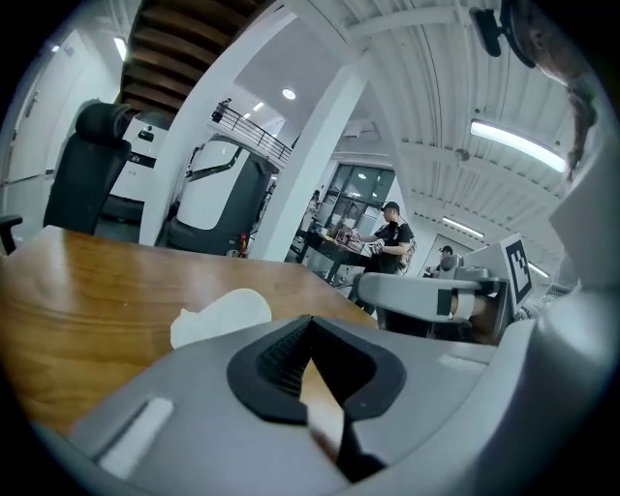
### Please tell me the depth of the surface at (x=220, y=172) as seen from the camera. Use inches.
around 40.2 inches

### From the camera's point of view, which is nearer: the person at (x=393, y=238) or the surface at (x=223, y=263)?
the surface at (x=223, y=263)

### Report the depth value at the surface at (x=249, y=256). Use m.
around 1.257 meters

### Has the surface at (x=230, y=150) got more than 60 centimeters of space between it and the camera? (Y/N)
Y

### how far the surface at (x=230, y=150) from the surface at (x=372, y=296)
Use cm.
around 141.3 centimeters

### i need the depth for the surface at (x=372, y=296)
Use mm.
around 103 millimeters

